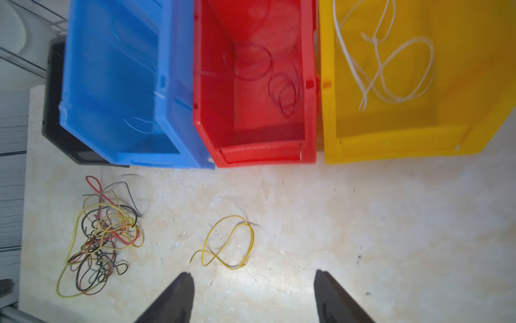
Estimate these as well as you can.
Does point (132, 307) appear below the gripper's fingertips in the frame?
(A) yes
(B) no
(A) yes
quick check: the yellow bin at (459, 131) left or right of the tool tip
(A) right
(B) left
(A) right
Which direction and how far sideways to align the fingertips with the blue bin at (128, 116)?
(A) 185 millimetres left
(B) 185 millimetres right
(A) 185 millimetres left
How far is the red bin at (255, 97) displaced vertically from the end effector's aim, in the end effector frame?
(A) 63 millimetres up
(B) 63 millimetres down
(A) 63 millimetres up
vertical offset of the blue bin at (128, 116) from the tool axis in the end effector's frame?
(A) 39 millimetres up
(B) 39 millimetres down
(A) 39 millimetres up
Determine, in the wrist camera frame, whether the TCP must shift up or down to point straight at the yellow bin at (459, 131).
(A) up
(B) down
(A) up
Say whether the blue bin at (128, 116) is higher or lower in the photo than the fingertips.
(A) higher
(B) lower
(A) higher
